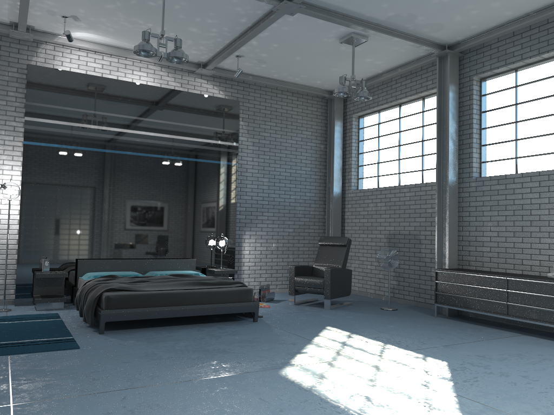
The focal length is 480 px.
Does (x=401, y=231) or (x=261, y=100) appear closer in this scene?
(x=401, y=231)

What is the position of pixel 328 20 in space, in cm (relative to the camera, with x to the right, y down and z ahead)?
(66, -241, 616)

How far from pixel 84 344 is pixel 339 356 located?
247 cm

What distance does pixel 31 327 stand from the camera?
5.33 meters

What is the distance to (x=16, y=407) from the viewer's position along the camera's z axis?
301cm

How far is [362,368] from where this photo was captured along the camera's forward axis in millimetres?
4070

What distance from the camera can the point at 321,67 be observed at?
8.25 m

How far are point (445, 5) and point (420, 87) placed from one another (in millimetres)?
2123

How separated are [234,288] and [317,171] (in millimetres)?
4232

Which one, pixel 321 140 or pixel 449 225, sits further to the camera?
pixel 321 140

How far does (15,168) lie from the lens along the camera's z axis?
6.98 metres

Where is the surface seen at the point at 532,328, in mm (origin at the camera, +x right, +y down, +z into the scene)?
(3241, 1540, 6083)

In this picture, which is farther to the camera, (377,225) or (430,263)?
(377,225)

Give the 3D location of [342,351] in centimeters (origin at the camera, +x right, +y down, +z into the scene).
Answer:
(63, 140, 466)

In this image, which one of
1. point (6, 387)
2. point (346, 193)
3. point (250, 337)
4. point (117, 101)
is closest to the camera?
point (6, 387)

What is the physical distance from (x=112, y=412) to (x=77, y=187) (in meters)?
4.97

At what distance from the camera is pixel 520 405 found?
327 centimetres

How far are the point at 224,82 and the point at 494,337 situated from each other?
601 cm

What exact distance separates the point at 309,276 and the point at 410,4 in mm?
4072

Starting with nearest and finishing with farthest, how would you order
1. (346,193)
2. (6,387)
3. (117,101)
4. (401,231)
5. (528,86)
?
(6,387), (528,86), (117,101), (401,231), (346,193)

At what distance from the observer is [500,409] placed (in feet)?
10.4

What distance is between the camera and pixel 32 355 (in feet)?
13.9

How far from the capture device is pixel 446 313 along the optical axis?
22.6ft
